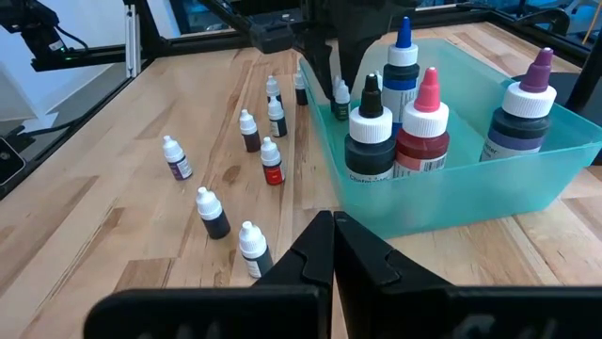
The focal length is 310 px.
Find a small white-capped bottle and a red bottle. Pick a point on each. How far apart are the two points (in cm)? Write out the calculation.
Small white-capped bottle: at (181, 169), depth: about 31.2 cm
Red bottle: at (423, 137), depth: about 19.8 cm
Difference in the image plane: about 20.3 cm
Depth difference = 31.2 - 19.8 = 11.4 cm
Total distance = sqrt(difference in the image plane^2 + depth difference^2) = sqrt(20.3^2 + 11.4^2) = 23.3 cm
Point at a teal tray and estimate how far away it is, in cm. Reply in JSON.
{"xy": [463, 194], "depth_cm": 20.9}
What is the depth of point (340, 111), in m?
0.370
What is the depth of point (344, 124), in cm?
37.0
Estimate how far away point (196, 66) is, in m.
0.604
